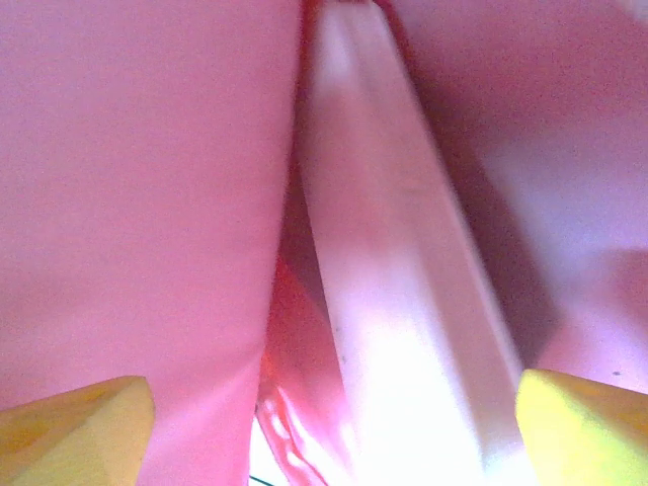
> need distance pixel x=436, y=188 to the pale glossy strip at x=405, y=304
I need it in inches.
1.4
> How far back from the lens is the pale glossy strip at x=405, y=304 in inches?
4.3
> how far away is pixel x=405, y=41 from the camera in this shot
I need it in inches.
5.6
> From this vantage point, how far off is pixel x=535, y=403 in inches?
3.3
